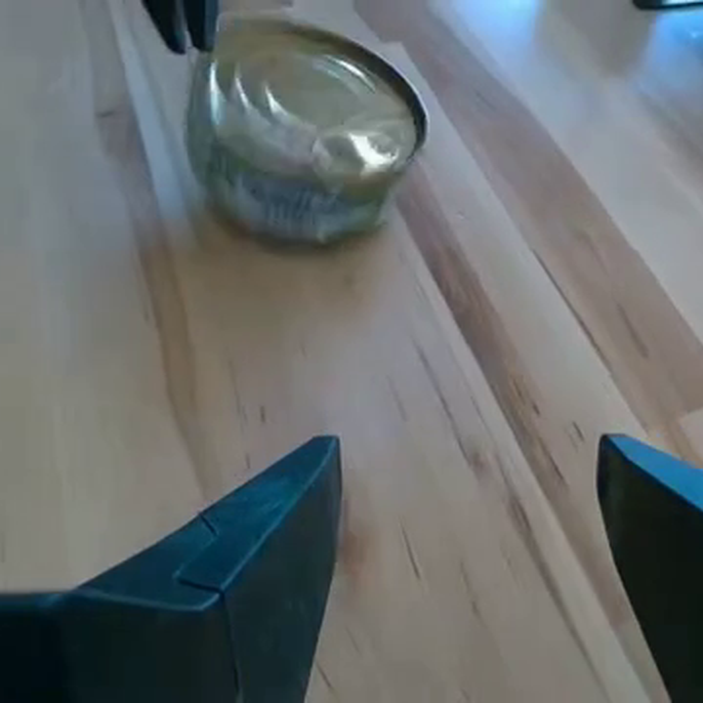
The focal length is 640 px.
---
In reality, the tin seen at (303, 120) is 7.8 cm wide.
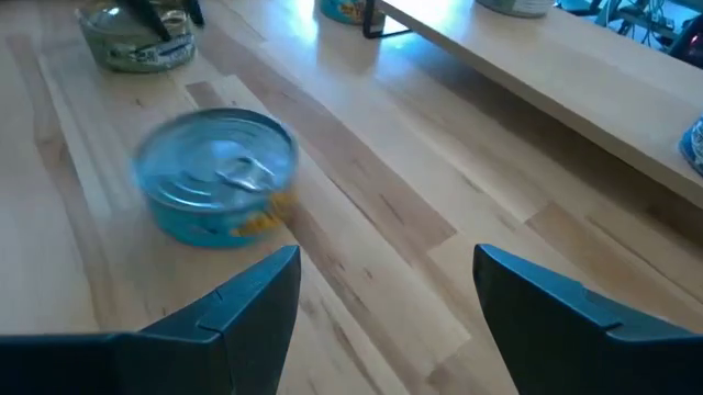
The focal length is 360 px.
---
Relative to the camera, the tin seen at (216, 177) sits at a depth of 18.2 cm.
